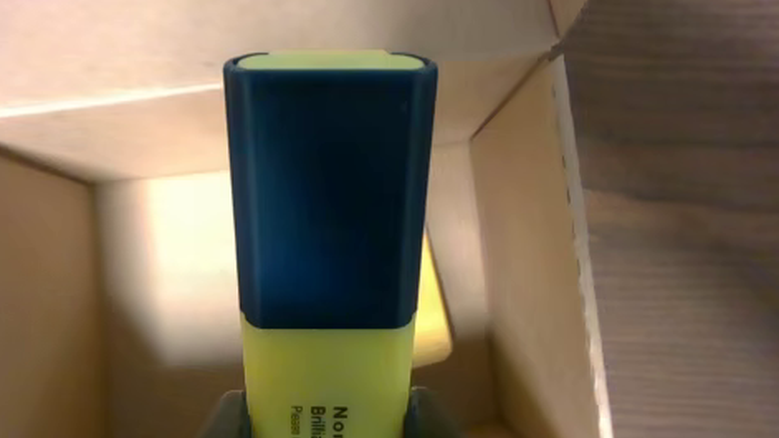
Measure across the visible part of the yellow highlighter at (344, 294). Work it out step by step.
True span ≈ 2.4 cm
Endpoints: (240, 294), (417, 294)
Span in pixels = 417 - 240 = 177 px
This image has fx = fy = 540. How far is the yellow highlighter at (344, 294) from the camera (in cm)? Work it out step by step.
Distance = focal length · true span / span in pixels = 540 · 2.4 / 177 = 7.3 cm
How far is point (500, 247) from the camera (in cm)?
21.7
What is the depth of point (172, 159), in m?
0.228
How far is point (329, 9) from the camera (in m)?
0.162
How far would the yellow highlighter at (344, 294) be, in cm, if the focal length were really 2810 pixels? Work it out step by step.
Distance = focal length · true span / span in pixels = 2810 · 2.4 / 177 = 38.1 cm
